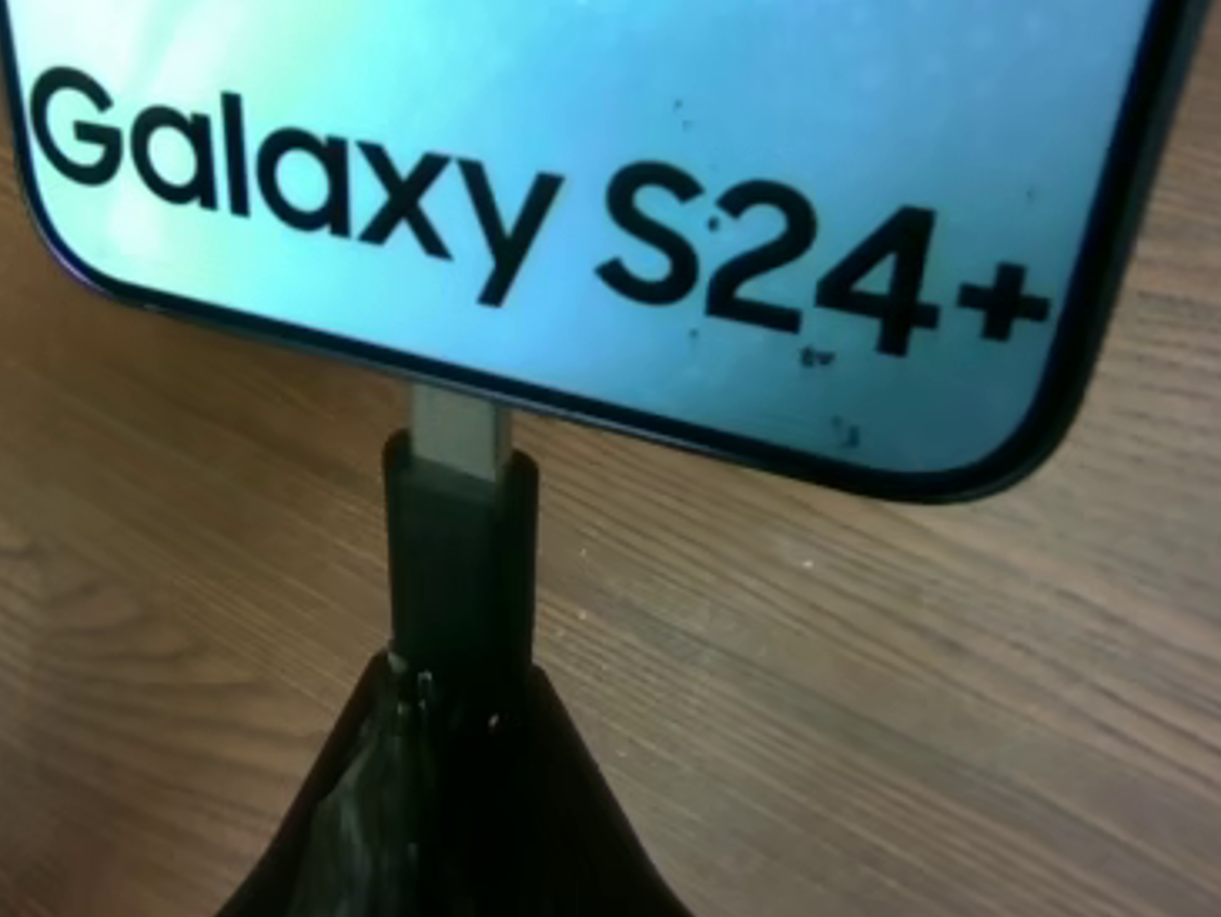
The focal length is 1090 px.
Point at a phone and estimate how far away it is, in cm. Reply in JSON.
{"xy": [597, 55], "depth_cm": 6.1}
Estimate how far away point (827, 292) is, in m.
0.062
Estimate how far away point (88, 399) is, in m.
0.500
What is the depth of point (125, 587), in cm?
46.7
